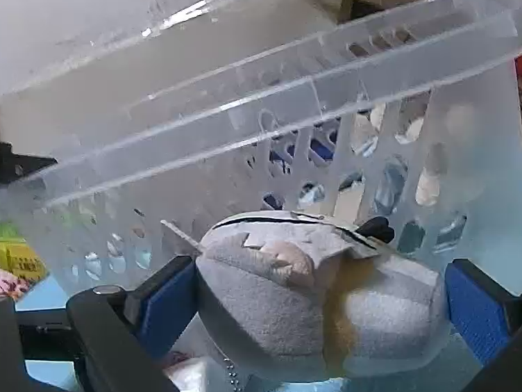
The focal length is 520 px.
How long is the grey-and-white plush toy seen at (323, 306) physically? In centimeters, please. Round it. 6 centimetres
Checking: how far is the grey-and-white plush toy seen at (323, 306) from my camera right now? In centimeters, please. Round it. 12 centimetres
